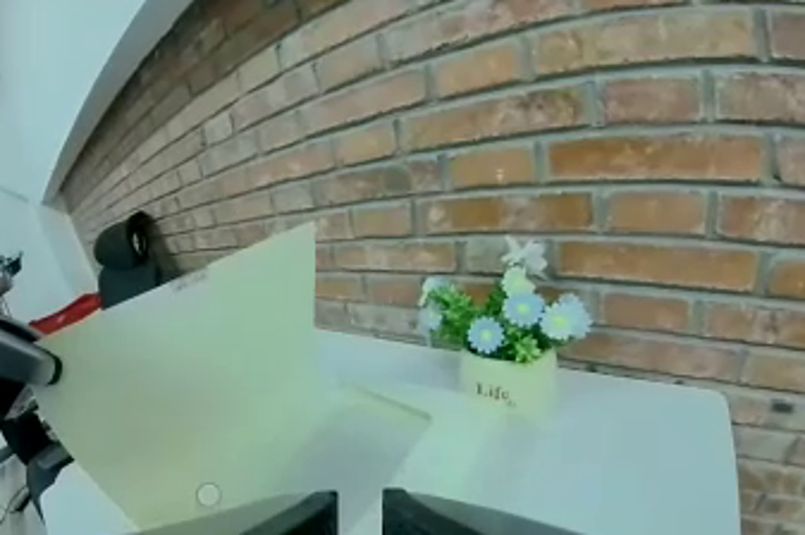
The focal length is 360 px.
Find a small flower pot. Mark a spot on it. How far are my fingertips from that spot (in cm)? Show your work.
Where the fingertips would meet: pixel (336, 489), depth ≈ 10.7 cm
Small flower pot: pixel (526, 388), depth ≈ 39.2 cm
Ahead = object depth - fingertip depth = 39.2 - 10.7 = 28.5 cm
Right of the fingertips ≈ 20.1 cm
Down from the fingertips ≈ 2.7 cm
Distance = √(ahead² + right² + down²) = √(28.5² + 20.1² + 2.7²) = 35.0 cm
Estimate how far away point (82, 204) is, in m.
1.616
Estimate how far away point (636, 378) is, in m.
0.408
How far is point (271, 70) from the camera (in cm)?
53.8
